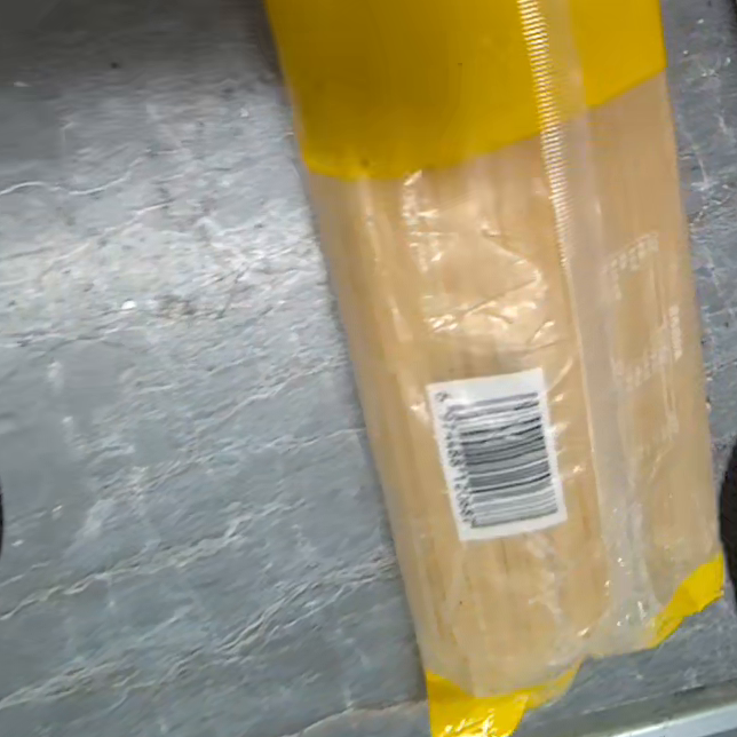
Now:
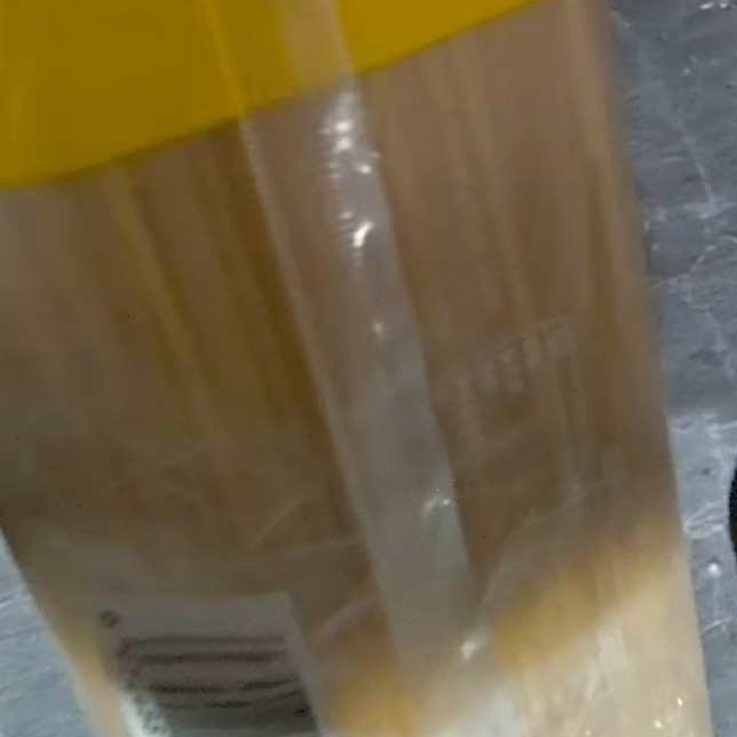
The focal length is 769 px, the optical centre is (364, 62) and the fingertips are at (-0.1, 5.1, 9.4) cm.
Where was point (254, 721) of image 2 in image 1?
[514, 447]
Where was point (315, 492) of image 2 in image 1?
[559, 317]
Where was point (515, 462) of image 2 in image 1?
[635, 309]
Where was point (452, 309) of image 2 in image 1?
[613, 225]
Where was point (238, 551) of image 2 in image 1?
[516, 349]
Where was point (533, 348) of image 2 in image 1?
[642, 247]
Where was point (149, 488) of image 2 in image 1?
[470, 320]
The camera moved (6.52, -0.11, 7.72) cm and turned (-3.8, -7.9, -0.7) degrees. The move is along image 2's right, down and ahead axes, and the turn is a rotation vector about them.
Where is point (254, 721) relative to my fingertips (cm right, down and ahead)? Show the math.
Same point in image 1: (514, 447)
Lens distortion: small
With the camera's turn undone = (514, 447) rotated by (3.8, 7.9, 0.7) degrees = (617, 400)
Disparity in x = 617 - 254 = 363 px
Pixels from centre = 617 - 364 = 253 px
Depth = (focal length * move right - pixels from centre * move ahead) / disparity = (769 * 6.52 - 253 * 7.72) / 363 = (5013.88 - 1953.16) / 363 = 3060.72 / 363 = 8.4 cm
Right of the camera ~ -1.2 cm
Down from the camera ~ 6.8 cm
Offset = (right, down, depth) - fingertips = (-1.2, 6.8, 8.4) - (-0.1, 5.1, 9.4) = (-1.1, 1.7, -1.0) cm
Between the fingers? maybe
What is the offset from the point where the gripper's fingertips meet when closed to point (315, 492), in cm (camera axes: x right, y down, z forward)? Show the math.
Same point in image 1: (559, 317)
Lens distortion: small
With the camera's turn undone = (559, 317) rotated by (3.8, 7.9, 0.7) degrees = (668, 275)
Disparity in x = 668 - 315 = 353 px
Pixels from centre = 668 - 364 = 304 px
Depth = (focal length * move right - pixels from centre * move ahead) / disparity = (769 * 6.52 - 304 * 7.72) / 353 = (5013.88 - 2346.88) / 353 = 2667 / 353 = 7.6 cm
Right of the camera ~ -0.5 cm
Down from the camera ~ 4.0 cm
Offset = (right, down, depth) - fingertips = (-0.5, 4.0, 7.6) - (-0.1, 5.1, 9.4) = (-0.4, -1.1, -1.8) cm
Between the fingers? no
